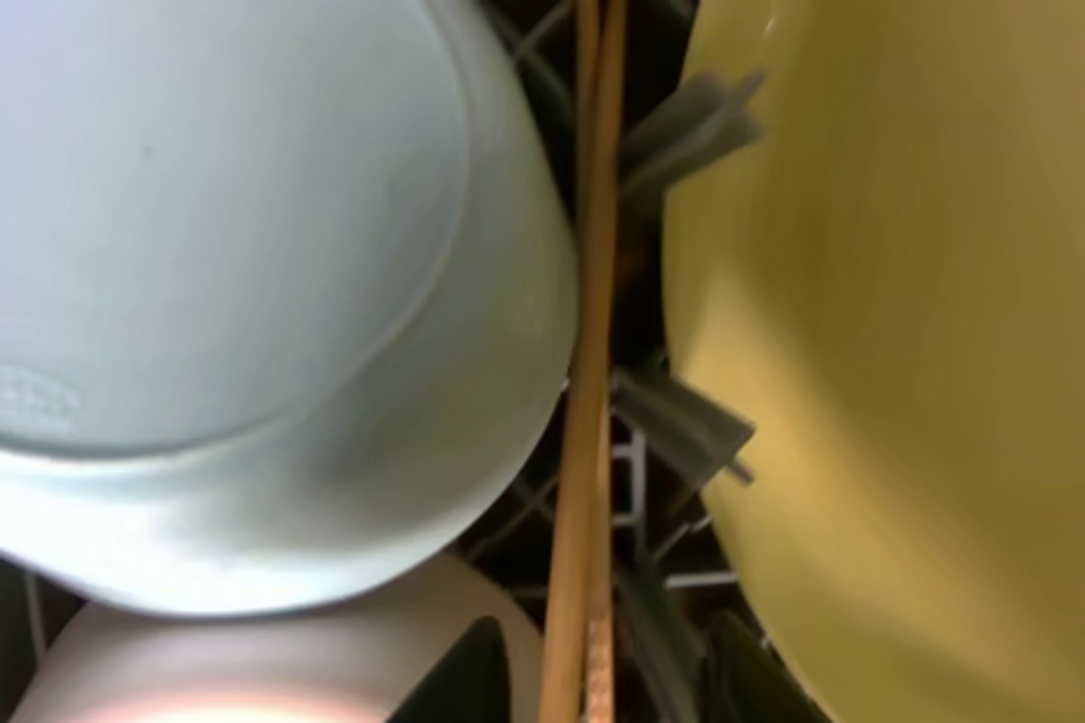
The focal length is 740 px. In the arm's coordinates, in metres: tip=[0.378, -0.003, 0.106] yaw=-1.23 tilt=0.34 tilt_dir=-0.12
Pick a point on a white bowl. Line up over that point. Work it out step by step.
White bowl: pixel (219, 249)
Going straight down, the gripper lands at: (534, 502)
Gap right in the picture ≈ -0.045 m
Gap up in the picture ≈ 0.054 m
Picture right, in the arm's axes = (cos(yaw), sin(yaw)) = (cos(-1.23), sin(-1.23)) = (0.334, -0.942)
Picture up, in the arm's axes = (-sin(yaw), cos(yaw)) = (0.942, 0.334)
Move = gap right × picture right + gap up × picture up = -0.045 × (0.334, -0.942) + 0.054 × (0.942, 0.334) = (0.036, 0.060) m
Goal = tip + move = (0.378, -0.003) + (0.036, 0.060) = (0.414, 0.057) m
Length of the move = √(0.036² + 0.060²) = 0.070 m
Already lined up (within 0.02 m)? 0.070 ≥ 0.02, so no
